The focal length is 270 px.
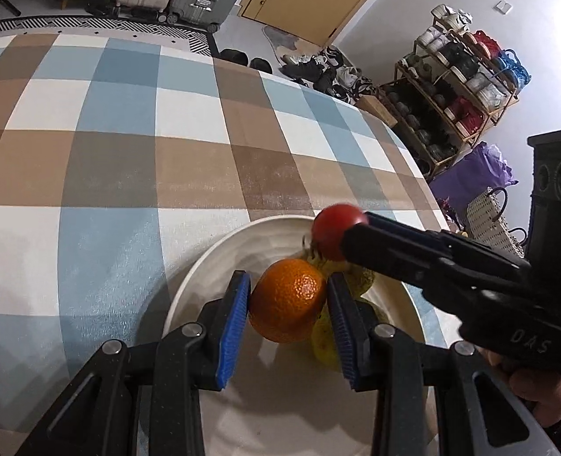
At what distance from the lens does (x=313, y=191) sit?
0.817ft

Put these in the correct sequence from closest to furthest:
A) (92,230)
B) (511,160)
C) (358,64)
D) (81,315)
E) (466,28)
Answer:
(81,315) < (92,230) < (466,28) < (511,160) < (358,64)

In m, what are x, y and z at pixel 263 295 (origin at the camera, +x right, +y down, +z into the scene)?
(-0.008, 0.031, 0.121)

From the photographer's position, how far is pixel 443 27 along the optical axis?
1094 millimetres

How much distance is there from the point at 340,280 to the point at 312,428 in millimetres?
106

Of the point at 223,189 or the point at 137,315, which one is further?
the point at 223,189

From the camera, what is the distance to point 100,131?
0.520 ft

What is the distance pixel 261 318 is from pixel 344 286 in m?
0.041

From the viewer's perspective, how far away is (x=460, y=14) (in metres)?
0.946

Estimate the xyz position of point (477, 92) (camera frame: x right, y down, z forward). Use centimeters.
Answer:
(104.6, -69.9, 101.9)

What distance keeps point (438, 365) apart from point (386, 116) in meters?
1.596

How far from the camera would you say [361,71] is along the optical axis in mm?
1759

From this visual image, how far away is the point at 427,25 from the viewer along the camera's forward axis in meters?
1.365

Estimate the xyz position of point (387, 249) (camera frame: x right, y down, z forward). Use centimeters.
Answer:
(4.8, 1.0, 11.5)

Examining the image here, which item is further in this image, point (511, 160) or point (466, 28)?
point (511, 160)

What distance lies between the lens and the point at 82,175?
139mm

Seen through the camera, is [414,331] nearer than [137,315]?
No

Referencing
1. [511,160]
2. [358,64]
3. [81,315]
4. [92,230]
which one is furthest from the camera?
[358,64]

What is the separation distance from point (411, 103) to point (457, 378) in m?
1.796

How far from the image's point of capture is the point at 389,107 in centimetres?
145.9

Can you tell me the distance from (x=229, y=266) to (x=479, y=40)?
169.4 centimetres

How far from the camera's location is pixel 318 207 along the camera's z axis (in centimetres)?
24.2

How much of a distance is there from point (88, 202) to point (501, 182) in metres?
1.491
